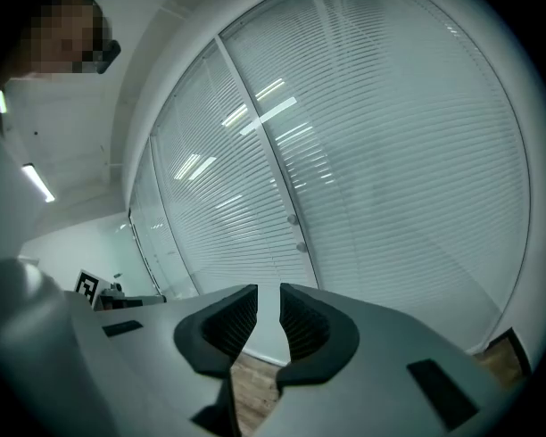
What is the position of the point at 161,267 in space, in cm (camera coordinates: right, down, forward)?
(-165.9, 74.1, 160.5)

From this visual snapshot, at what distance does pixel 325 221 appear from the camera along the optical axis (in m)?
0.469

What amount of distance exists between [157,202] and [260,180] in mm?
1304

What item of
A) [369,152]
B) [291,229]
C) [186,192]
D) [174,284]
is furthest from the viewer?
[174,284]

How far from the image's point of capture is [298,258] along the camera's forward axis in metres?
0.549

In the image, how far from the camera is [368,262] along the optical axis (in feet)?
1.384

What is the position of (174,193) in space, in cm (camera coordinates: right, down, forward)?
(-78.5, -20.1, 91.6)

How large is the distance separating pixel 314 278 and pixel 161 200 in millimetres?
1431

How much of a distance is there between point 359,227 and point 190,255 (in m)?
1.176

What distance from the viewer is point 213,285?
935mm

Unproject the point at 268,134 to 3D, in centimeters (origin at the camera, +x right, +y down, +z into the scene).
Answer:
(-1.5, -33.7, 48.4)

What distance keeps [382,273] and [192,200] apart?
3.534ft

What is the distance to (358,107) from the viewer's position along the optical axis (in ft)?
1.063

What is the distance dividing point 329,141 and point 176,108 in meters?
1.191

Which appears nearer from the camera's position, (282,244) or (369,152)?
(369,152)

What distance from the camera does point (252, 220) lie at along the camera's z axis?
61.6cm

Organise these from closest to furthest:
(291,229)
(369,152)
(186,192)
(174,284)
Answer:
(369,152)
(291,229)
(186,192)
(174,284)

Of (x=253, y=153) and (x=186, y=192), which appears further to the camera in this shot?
(x=186, y=192)

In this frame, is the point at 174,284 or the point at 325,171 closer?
the point at 325,171

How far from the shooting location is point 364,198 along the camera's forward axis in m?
0.392

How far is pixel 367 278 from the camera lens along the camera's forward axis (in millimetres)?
433

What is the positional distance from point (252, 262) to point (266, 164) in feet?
1.578

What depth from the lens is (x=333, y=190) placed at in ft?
1.423
